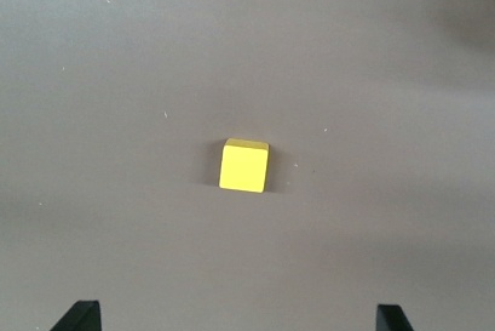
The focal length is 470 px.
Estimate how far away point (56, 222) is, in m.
0.58
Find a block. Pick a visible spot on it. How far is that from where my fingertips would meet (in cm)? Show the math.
Where the fingertips would meet: pixel (243, 315), depth ≈ 16.4 cm
Block: pixel (245, 165), depth ≈ 51.3 cm
Ahead = object depth - fingertip depth = 51.3 - 16.4 = 34.9 cm
Right of the fingertips ≈ -2.1 cm
Down from the fingertips ≈ -3.7 cm
Distance = sqrt(ahead^2 + right^2 + down^2) = sqrt(34.9^2 + (-2.1)^2 + (-3.7)^2) = 35.2 cm
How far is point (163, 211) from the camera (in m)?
0.58
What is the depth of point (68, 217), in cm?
58.1
